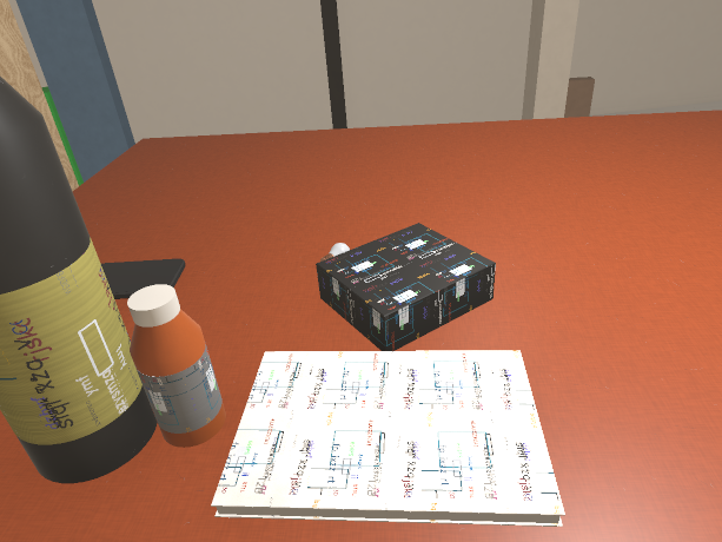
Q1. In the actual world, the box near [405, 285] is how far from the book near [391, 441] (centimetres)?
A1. 14.9 cm

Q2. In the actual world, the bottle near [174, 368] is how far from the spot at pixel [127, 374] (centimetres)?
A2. 4.3 cm

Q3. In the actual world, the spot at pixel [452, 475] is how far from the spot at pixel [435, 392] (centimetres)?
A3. 7.2 cm

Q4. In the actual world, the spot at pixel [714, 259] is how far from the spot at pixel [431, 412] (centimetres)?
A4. 37.4 cm

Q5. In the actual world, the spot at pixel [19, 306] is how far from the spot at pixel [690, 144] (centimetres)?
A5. 91.5 cm

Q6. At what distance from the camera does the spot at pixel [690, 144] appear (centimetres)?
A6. 82.4 cm

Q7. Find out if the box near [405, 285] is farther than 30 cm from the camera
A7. Yes

